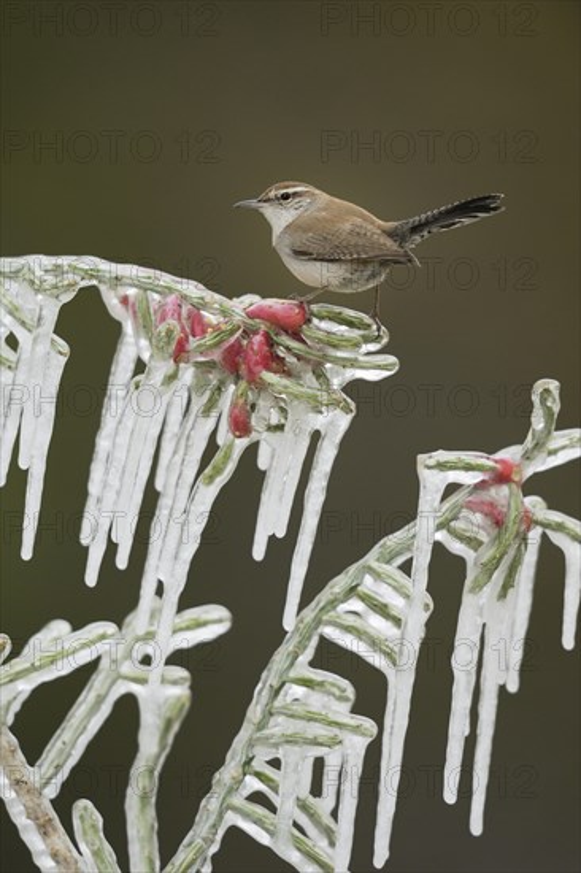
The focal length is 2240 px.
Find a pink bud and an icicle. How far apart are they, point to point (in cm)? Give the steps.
Pink bud: pixel (280, 313), depth ≈ 90.2 cm
Icicle: pixel (489, 699), depth ≈ 88.8 cm
Gap in the image plane ≈ 17.5 cm
Depth gap = 90.2 - 88.8 = 1.4 cm
Straight-line distance = sqrt(gap in the image plane^2 + depth gap^2) = sqrt(17.5^2 + 1.4^2) = 17.6 cm
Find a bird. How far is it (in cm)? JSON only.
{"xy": [350, 237], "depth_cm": 108.5}
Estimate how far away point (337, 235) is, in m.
1.094
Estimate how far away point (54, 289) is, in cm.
88.0
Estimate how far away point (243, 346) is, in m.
0.896
